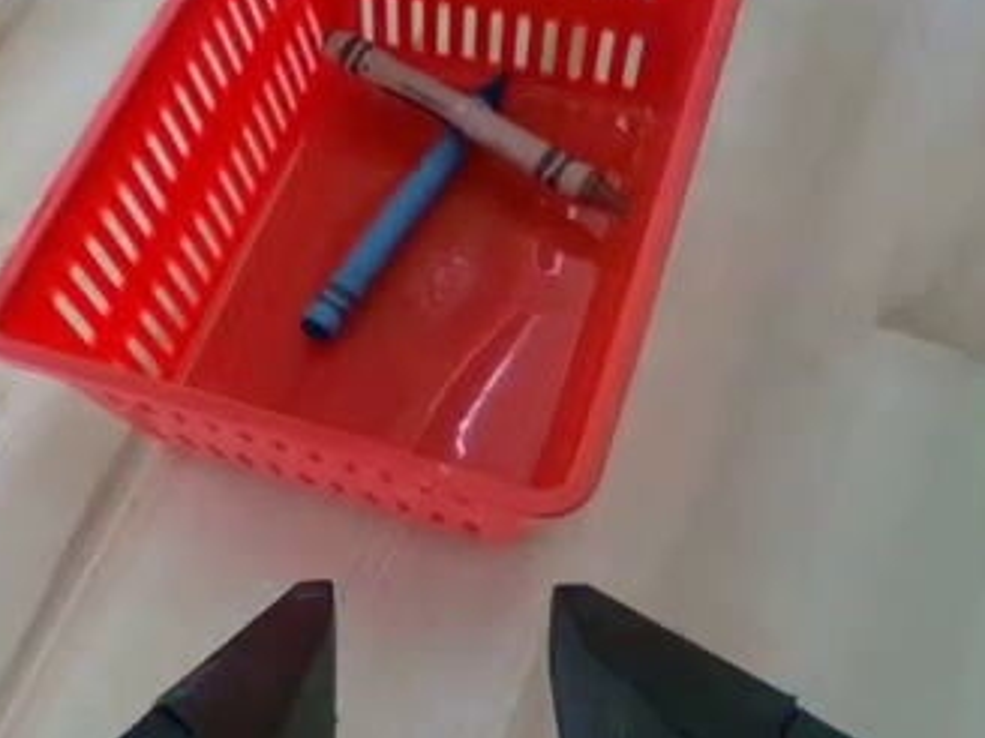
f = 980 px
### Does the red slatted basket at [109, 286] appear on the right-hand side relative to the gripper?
no

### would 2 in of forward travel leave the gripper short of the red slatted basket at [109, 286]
yes

